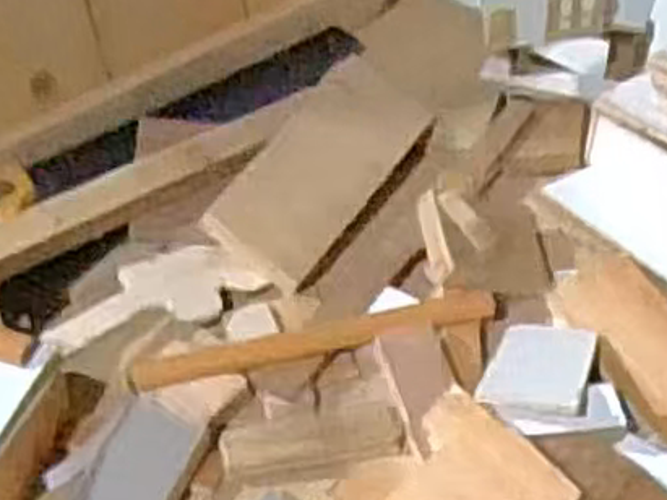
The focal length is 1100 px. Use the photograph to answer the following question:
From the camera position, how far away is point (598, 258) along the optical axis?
66.1 centimetres

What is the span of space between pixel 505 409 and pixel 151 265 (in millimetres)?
232

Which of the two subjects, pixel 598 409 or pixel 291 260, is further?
pixel 291 260

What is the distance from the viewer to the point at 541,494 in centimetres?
52.2

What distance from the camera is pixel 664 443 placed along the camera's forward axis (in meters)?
0.559

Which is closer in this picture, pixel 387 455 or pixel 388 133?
pixel 387 455

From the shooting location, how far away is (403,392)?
0.572 meters

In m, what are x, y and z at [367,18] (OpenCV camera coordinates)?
(0.026, -0.179, 0.856)

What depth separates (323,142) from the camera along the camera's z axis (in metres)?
0.687

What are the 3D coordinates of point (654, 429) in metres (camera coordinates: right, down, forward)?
(0.168, 0.094, 0.570)

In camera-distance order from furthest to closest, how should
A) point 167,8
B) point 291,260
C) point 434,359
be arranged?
point 167,8
point 291,260
point 434,359

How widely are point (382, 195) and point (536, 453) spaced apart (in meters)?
0.216

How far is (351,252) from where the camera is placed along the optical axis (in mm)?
662

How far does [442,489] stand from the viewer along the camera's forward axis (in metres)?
0.534

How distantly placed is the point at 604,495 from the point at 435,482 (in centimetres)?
8.1

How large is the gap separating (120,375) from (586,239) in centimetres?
29.1

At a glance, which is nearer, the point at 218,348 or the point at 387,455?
the point at 387,455

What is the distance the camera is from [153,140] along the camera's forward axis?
0.708 meters

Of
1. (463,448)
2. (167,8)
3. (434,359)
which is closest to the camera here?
(463,448)

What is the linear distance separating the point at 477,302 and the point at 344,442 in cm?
11.3

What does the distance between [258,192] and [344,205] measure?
53mm

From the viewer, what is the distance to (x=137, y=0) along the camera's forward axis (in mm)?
752

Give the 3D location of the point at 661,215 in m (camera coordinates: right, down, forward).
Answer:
(0.199, -0.021, 0.664)
